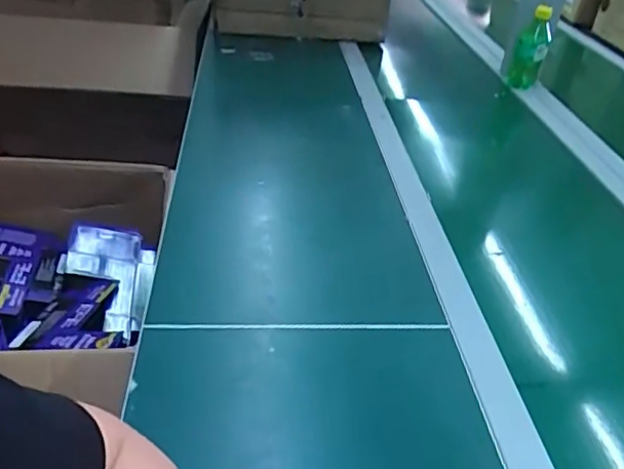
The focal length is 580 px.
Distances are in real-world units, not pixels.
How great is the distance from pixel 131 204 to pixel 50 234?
133 mm

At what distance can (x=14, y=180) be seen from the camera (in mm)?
875

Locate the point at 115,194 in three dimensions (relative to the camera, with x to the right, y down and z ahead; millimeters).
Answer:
(-310, -63, 932)

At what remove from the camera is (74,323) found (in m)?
0.74

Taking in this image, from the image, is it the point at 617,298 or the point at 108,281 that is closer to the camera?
the point at 108,281

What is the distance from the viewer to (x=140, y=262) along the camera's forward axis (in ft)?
2.88

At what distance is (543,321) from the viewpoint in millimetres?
1540

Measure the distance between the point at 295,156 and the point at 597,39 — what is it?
1.19 m

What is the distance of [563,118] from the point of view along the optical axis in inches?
49.50

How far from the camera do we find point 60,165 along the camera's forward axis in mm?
883

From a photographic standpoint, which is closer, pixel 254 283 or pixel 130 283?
pixel 254 283

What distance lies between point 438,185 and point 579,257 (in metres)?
0.51

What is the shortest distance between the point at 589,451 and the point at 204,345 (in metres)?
0.35

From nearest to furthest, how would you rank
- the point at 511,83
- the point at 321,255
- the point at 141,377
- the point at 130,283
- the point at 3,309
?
the point at 141,377 < the point at 321,255 < the point at 3,309 < the point at 130,283 < the point at 511,83

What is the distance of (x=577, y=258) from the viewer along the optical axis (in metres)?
1.43

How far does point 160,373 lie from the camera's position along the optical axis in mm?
507

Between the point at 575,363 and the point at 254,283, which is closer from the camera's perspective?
the point at 254,283

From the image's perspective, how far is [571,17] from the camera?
1731 mm

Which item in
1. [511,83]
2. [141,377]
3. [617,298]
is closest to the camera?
[141,377]

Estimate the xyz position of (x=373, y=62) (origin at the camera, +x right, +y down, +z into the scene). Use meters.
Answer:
(0.160, -0.447, 1.510)

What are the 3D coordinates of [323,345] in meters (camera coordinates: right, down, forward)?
(0.011, 0.104, 0.537)

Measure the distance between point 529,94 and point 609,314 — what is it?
66.1cm

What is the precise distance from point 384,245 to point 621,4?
4.498 feet
